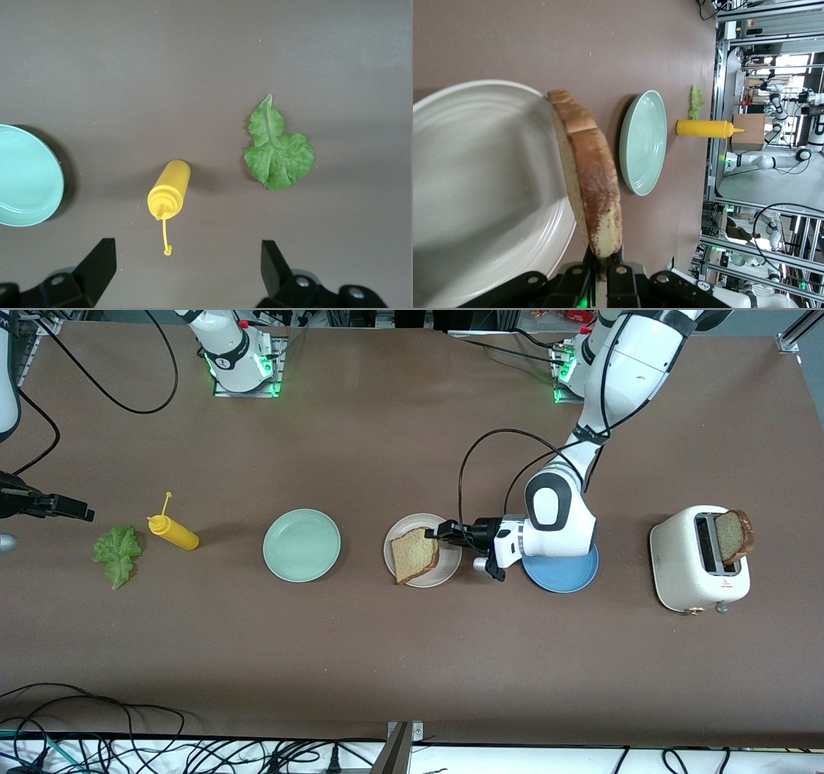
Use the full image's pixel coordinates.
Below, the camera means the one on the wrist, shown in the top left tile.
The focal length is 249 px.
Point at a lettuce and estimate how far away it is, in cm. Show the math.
Location: (277, 150)
Edges: (249, 120), (298, 179)
Size in the image = sqrt((298 - 249)^2 + (179 - 120)^2) = 77 px
Actual size: about 14.4 cm
Depth = focal length * actual size / size in the image = 249 * 14.4 / 77 = 46.6 cm
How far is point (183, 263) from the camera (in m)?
0.522
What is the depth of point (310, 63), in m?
0.412
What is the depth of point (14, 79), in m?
0.429
